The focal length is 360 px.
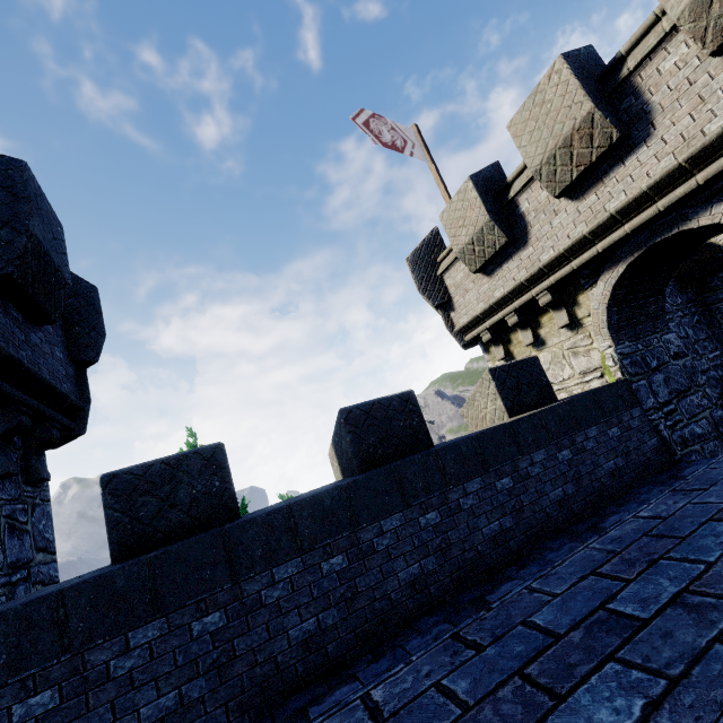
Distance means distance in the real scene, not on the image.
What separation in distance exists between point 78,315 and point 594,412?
9.78m

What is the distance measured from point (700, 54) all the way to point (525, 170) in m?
2.95

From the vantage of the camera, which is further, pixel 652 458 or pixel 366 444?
pixel 652 458

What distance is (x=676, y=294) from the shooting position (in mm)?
11695

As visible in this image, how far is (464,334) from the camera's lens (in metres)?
10.3

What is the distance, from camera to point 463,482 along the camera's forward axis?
495 centimetres

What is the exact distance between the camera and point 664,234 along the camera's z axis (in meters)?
6.01

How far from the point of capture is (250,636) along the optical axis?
3.56 m

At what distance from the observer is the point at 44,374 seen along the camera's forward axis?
5367 millimetres

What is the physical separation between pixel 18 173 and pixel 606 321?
977cm

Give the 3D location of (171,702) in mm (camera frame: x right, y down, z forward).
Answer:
(-1689, 3022, 3207)

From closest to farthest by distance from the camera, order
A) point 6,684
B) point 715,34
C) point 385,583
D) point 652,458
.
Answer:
point 6,684
point 385,583
point 715,34
point 652,458

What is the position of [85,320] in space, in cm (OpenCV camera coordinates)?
(-546, -82, 715)

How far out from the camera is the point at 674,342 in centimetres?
782

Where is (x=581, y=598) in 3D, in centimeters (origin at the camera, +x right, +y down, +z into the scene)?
(96, 103, 158)

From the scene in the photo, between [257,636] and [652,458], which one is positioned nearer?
[257,636]

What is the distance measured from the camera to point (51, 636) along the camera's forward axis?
3.10 metres

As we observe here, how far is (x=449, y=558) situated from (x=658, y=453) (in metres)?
4.72

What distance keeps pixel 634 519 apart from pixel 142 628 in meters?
4.11

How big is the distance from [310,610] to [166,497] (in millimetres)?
2078

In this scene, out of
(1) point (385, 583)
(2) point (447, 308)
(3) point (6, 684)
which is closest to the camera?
(3) point (6, 684)

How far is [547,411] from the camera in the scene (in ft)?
19.4

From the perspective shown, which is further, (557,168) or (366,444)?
(557,168)
